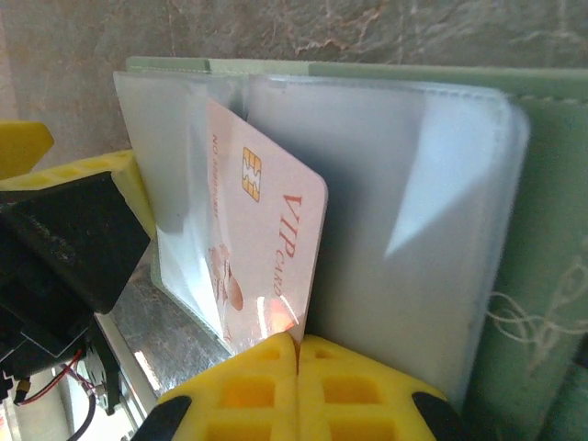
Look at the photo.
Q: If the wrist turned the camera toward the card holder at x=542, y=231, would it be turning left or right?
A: right
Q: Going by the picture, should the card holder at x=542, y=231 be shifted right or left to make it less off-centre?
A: left
